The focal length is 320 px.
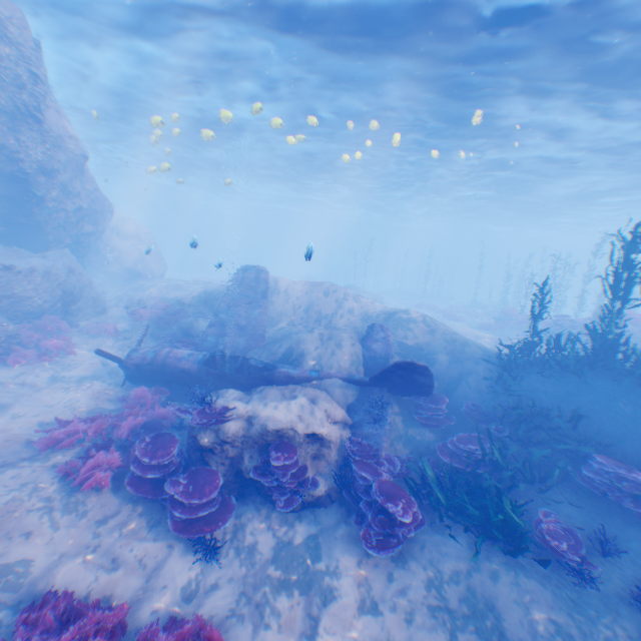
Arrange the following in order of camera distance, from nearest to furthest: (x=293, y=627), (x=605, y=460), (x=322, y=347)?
(x=293, y=627) → (x=605, y=460) → (x=322, y=347)

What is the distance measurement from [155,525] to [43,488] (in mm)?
2605

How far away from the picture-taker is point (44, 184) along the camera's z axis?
548 inches

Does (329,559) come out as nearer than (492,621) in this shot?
No

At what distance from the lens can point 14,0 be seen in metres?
11.7

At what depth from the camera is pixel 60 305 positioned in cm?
1529

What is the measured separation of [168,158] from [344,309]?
2819cm

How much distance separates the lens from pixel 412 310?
49.1ft

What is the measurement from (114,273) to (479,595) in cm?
2787

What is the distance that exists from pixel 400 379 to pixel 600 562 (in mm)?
5583

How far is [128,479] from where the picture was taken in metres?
7.46

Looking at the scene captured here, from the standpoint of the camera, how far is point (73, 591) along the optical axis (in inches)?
205

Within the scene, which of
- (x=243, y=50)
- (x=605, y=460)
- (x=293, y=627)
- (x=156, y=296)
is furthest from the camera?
(x=156, y=296)

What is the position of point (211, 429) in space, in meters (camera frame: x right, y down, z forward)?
(-2.72, 2.72, 8.02)

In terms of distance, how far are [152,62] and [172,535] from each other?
19.1m

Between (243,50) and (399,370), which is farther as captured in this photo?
(243,50)

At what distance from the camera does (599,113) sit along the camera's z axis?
50.5 feet

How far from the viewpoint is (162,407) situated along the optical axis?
33.9 feet

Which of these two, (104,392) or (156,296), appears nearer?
(104,392)

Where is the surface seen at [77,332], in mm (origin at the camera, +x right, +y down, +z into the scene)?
(-11811, 560, 15586)

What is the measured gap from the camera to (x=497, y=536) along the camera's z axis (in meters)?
6.92

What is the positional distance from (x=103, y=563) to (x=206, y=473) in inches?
90.2

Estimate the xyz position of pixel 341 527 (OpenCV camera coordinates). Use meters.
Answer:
(0.48, 4.83, 7.49)
